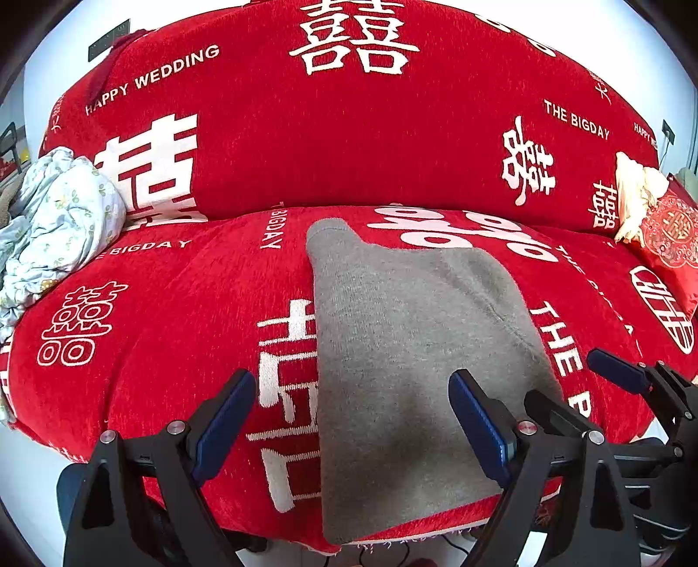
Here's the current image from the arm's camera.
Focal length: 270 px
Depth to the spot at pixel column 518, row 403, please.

6.0 in.

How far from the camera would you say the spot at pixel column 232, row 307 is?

11.2 in.

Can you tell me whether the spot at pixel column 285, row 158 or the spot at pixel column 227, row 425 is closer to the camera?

The spot at pixel column 227, row 425.

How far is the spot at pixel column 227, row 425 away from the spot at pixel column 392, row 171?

19.9 in.

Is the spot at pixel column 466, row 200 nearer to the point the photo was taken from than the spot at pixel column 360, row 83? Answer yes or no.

No.

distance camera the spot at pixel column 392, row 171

18.8 in.

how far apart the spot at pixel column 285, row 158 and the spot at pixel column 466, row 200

15.2 in.

